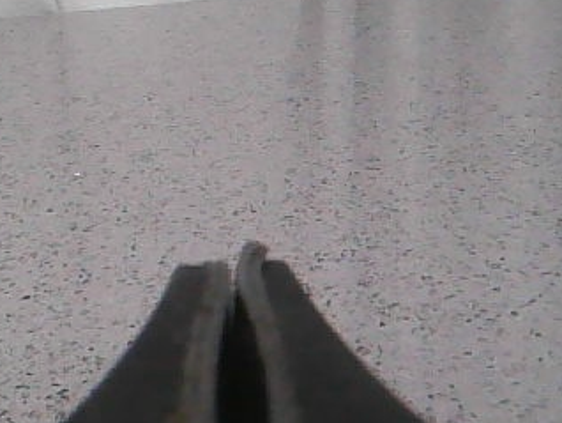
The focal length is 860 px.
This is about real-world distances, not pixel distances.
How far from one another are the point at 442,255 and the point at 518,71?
20.5 cm

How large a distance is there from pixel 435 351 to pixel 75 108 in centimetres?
27.1

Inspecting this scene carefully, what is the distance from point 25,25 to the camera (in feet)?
2.051

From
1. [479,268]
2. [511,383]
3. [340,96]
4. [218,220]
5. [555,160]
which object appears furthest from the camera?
[340,96]

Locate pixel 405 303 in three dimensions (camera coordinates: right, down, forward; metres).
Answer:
(0.039, 0.029, 0.285)

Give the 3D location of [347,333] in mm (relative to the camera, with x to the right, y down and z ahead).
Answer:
(20, 37, 272)

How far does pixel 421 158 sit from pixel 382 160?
0.017 meters

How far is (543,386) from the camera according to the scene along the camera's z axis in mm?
248

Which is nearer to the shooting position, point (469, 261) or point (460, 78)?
point (469, 261)

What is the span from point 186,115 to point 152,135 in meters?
0.029

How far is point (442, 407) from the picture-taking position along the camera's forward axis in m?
0.242

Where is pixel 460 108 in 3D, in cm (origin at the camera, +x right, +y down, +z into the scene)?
(8.9, -5.1, 43.2)

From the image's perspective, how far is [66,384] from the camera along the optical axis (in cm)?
25.5

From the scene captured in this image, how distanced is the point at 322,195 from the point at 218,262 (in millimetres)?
238

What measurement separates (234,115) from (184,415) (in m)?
0.368

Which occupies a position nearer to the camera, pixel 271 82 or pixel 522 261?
pixel 522 261

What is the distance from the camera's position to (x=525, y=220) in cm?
33.0

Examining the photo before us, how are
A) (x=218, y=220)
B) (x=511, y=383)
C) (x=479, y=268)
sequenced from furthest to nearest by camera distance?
(x=218, y=220) > (x=479, y=268) > (x=511, y=383)

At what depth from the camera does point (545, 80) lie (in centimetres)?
46.1

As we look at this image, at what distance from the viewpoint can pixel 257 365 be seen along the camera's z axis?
0.096m

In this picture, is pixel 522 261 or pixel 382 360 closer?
pixel 382 360

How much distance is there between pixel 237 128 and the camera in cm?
42.4

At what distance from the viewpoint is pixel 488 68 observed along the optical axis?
0.483m
